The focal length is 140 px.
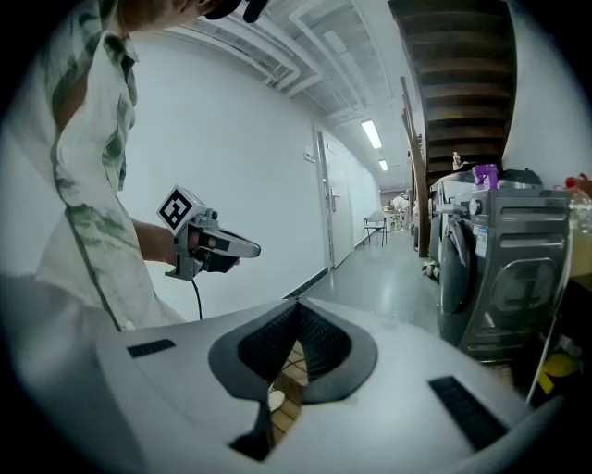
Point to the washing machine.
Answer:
(499, 269)

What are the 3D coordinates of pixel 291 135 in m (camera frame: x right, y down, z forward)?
(-0.065, -1.094, 1.404)

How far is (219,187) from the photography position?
0.867 metres

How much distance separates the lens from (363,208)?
3404mm

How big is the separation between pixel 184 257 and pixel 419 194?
2719mm

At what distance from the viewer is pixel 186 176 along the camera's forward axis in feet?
2.291

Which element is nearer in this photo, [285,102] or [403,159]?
[285,102]

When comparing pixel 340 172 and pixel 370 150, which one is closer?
pixel 340 172

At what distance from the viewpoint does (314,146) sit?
1.741 m

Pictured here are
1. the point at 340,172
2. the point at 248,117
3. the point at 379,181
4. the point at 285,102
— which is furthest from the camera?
the point at 379,181

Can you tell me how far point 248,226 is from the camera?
1040 mm

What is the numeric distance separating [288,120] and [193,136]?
109.0 cm

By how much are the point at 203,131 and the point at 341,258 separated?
233.5 cm

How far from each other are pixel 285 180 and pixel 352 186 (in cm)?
198.9

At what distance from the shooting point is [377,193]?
179.76 inches

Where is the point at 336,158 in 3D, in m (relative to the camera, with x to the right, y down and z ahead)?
(0.653, -1.230, 2.152)

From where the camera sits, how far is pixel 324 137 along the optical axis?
186.0 cm

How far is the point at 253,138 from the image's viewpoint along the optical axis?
3.441 feet
